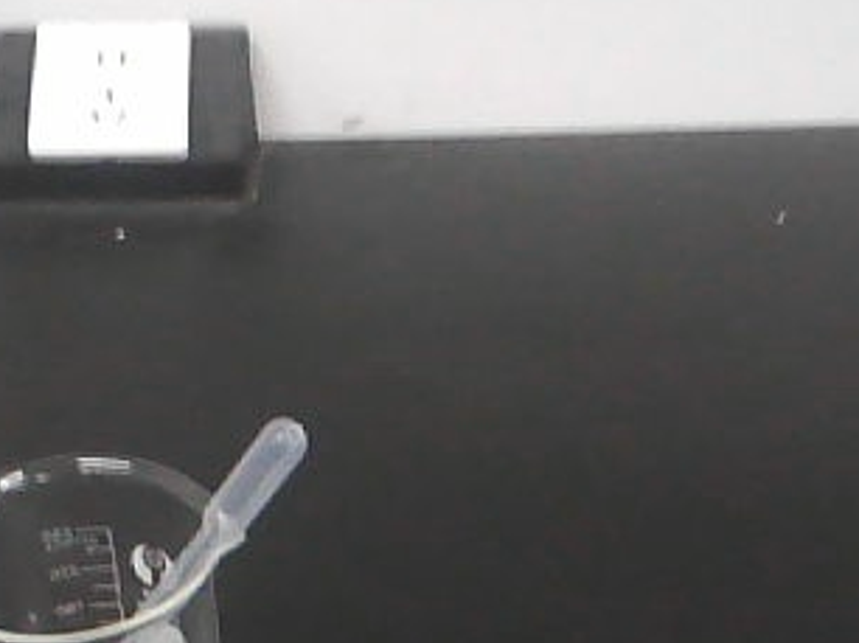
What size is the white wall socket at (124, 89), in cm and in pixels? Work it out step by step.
True span ≈ 8.5 cm
Edge pixels: (32, 89), (189, 89)
Apparent span = 189 - 32 = 157 px
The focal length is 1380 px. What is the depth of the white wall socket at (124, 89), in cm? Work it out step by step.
Distance from the camera = focal length · true span / apparent span = 1380 · 8.5 / 157 = 74.7 cm
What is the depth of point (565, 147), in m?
0.792
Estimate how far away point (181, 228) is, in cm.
71.9
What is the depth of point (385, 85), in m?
0.792
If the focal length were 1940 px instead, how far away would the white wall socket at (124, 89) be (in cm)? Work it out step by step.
Distance from the camera = focal length · true span / apparent span = 1940 · 8.5 / 157 = 105.0 cm
